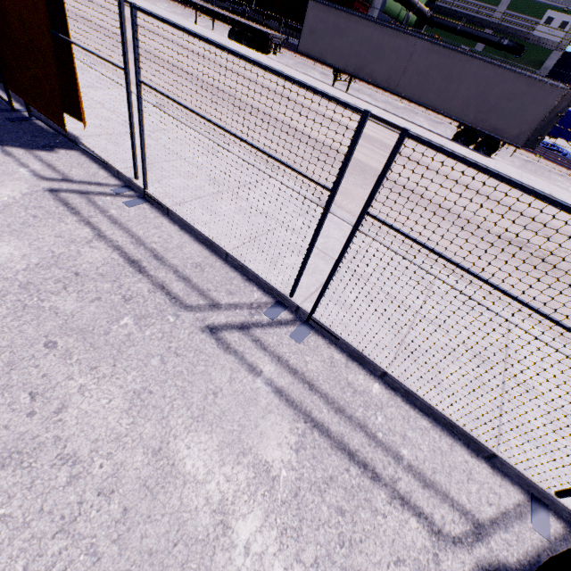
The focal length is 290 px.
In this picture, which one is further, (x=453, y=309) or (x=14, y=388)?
(x=453, y=309)

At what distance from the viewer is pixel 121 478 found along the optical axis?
6.73ft

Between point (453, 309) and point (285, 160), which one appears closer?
point (453, 309)

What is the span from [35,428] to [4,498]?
1.38 feet

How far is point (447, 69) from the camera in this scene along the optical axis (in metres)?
15.2

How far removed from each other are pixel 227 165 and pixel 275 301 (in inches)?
140

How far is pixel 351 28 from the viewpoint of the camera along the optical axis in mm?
17047

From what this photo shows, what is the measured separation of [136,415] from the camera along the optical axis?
7.74 ft

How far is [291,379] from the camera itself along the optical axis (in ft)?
9.73

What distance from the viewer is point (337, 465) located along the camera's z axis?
2502 mm

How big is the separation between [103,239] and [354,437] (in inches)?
147

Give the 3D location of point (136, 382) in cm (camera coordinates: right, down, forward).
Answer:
(-133, 86, 254)

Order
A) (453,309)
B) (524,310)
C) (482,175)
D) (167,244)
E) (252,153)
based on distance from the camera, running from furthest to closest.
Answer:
(482,175) → (252,153) → (524,310) → (453,309) → (167,244)

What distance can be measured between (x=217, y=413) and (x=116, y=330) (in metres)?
1.31

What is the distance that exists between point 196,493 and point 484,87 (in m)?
20.3

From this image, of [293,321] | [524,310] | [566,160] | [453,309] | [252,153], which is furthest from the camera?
[566,160]

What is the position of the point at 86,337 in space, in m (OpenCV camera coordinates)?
(-1.89, 0.49, 2.70)

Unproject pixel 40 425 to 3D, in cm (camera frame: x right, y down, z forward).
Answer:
(-184, 105, 214)

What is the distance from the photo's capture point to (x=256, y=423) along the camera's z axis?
8.43 feet

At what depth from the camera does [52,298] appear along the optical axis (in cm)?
289

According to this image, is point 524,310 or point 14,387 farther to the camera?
point 524,310

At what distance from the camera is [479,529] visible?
2443 mm

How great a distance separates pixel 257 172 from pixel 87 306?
13.9ft
